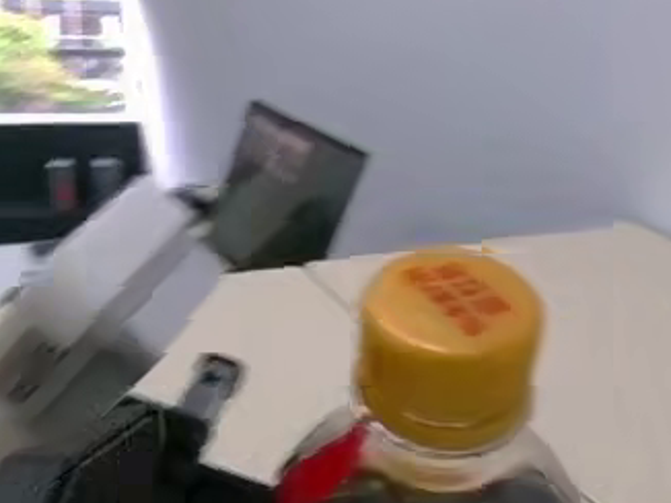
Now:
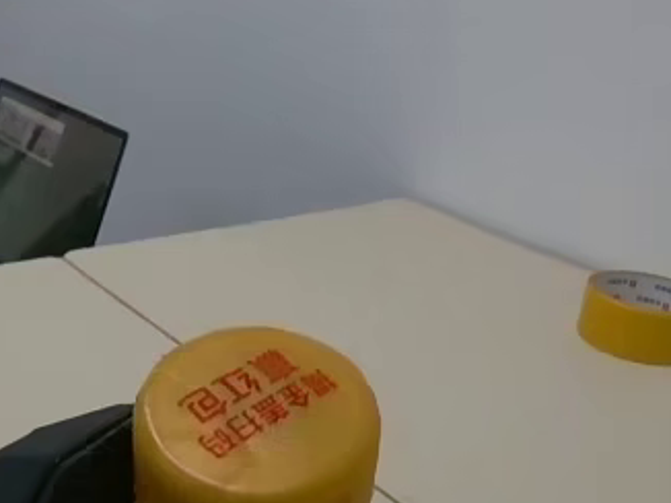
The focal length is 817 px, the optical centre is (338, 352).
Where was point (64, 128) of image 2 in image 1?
[309, 148]
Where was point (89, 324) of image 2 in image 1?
[328, 331]
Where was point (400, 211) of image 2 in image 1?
[626, 236]
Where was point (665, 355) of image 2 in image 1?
out of view
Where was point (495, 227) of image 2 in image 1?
out of view
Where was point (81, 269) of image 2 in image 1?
[319, 279]
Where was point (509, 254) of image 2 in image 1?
out of view
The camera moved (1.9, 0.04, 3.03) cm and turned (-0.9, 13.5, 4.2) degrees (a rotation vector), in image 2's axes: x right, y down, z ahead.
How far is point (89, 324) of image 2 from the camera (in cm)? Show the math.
Same point in image 1: (328, 331)
Lens distortion: small
Corrected for the turn = (328, 331) rotated by (0.9, -13.5, -4.2) degrees = (129, 325)
Parallax in x = 129 - 89 = 40 px
Pixels from centre = 129 - 338 = -209 px
Depth = (focal length * move right - pixels from centre * move ahead) / parallax = (817 * 1.9 - (-209) * 3.03) / 40 = (1552.3 - (-633.27)) / 40 = 2185.57 / 40 = 54.6 cm
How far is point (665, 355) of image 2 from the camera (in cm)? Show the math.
Same point in image 1: out of view, so can't triangulate
Depth ~ 55.1 cm
